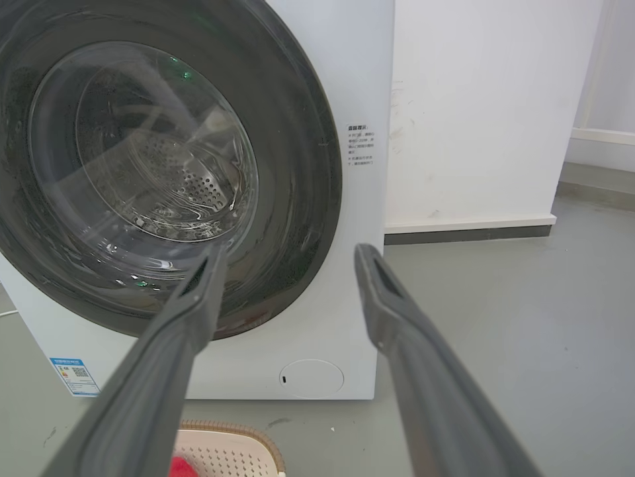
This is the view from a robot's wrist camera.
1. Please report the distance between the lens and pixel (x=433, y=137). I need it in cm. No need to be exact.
87
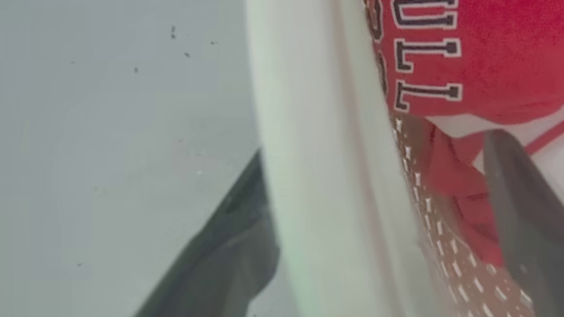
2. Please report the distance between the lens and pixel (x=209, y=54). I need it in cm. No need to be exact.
24
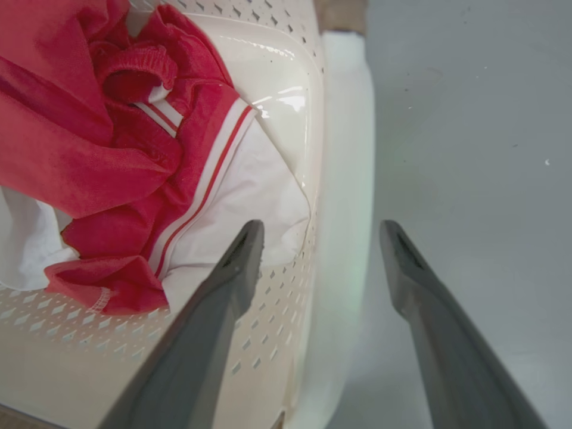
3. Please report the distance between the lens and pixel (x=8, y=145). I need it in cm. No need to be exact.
17
